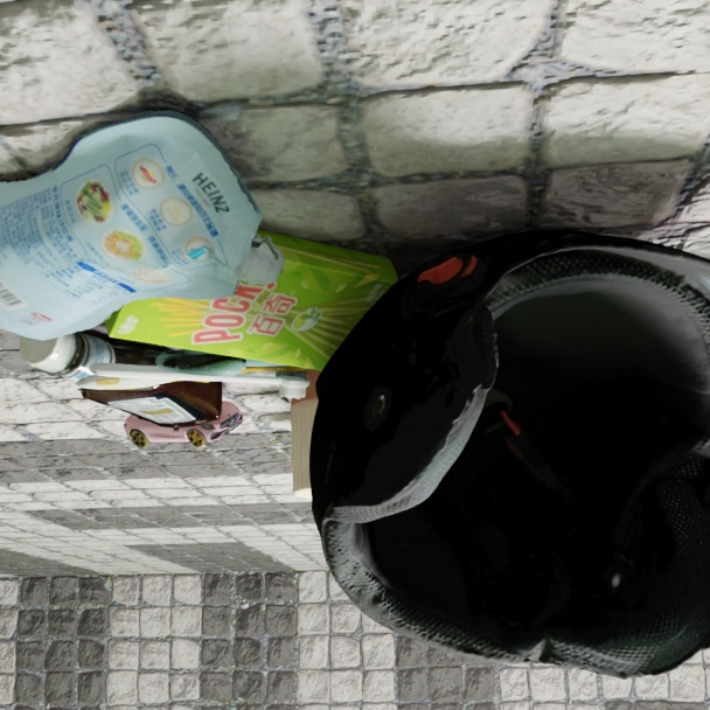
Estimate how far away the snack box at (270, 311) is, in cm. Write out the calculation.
Edges: (107, 331), (396, 277)
Physical span: about 17.4 cm
Span in pixels = sqrt((396 - 107)^2 + (331 - 277)^2) = 294 px
Focal length: about 1070 px
Distance from the camera = focal length * physical span / span in pixels = 1070 * 17.4 / 294 = 63.3 cm
